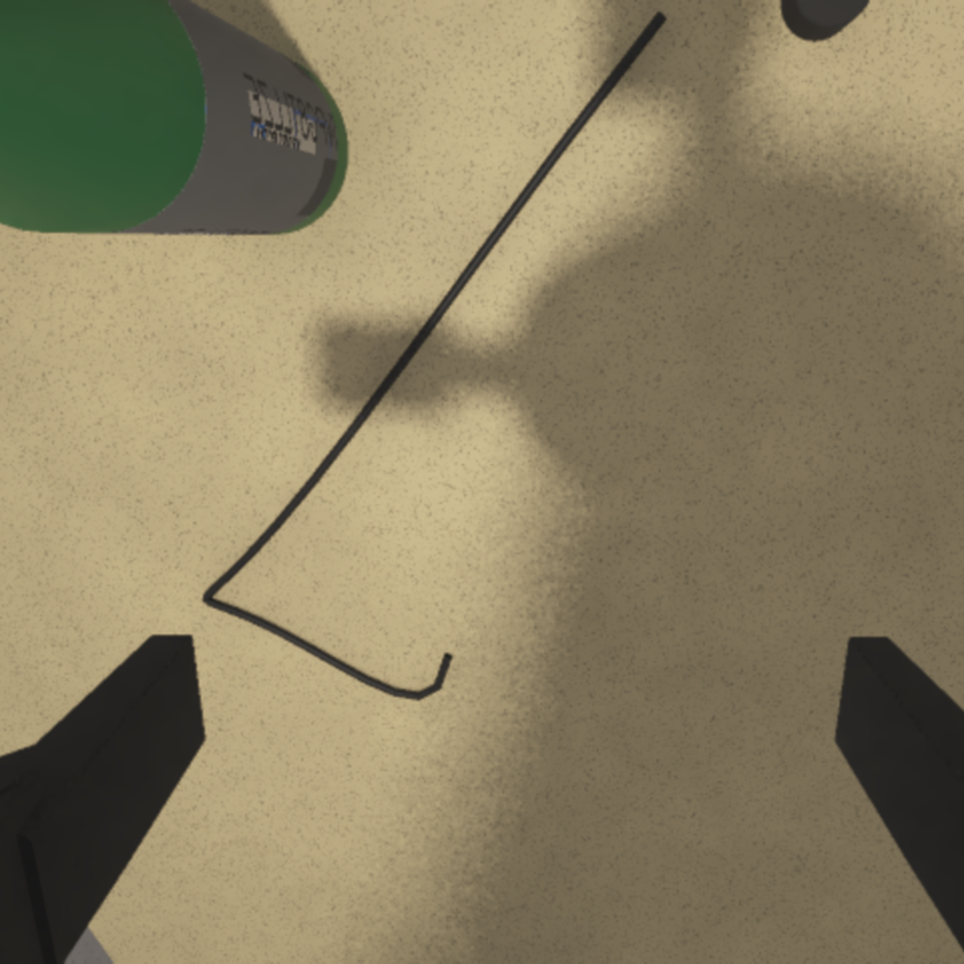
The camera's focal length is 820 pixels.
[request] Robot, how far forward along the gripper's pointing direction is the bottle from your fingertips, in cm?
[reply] about 10.2 cm
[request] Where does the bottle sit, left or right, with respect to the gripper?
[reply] left
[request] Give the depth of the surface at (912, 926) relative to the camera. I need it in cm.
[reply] about 42.4 cm
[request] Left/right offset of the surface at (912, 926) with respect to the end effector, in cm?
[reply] 20.0 cm to the right
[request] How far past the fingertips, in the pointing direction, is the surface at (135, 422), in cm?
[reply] about 26.8 cm
